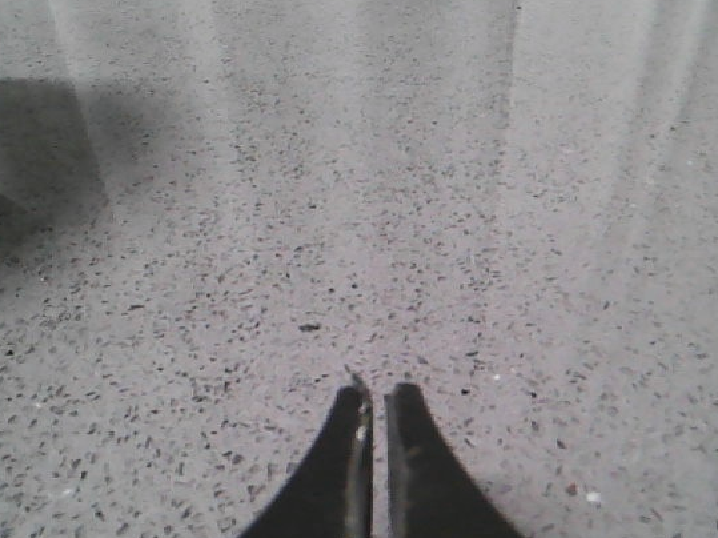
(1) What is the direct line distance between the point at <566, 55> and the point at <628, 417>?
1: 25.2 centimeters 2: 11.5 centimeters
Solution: 1
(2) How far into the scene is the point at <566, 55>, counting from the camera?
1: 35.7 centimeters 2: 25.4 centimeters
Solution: 1
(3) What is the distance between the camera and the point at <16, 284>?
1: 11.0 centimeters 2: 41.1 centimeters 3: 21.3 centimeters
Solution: 3
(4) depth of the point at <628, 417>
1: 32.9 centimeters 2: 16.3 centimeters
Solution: 2
